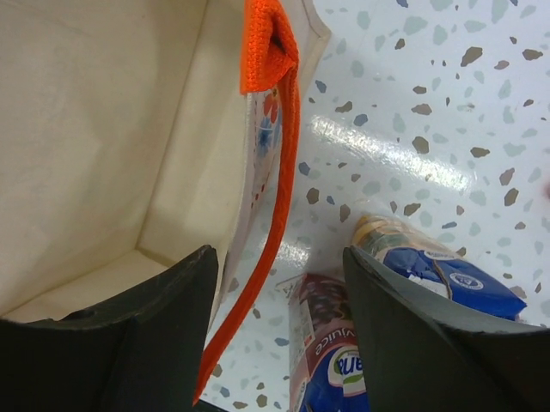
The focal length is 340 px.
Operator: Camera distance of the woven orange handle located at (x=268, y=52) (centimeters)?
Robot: about 13.1 centimeters
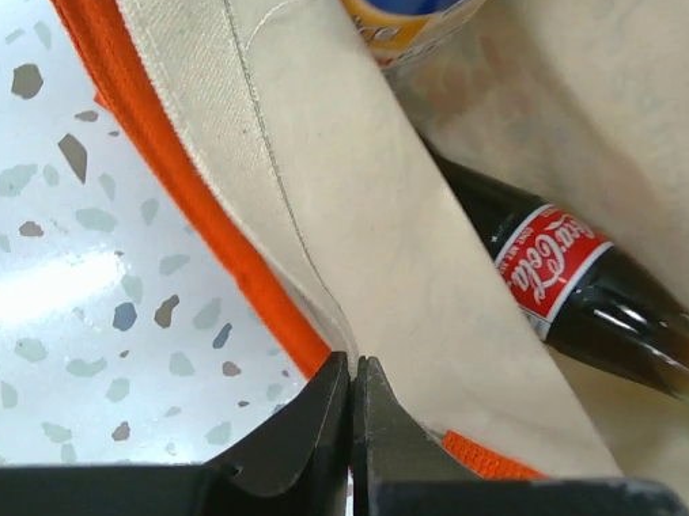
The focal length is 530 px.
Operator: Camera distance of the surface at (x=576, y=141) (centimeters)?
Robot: about 22.7 centimeters
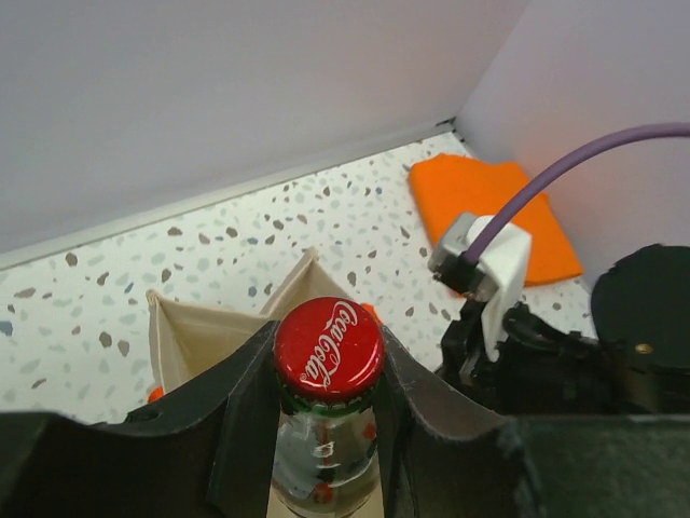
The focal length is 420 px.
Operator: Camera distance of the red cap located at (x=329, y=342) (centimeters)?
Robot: about 10.8 centimeters
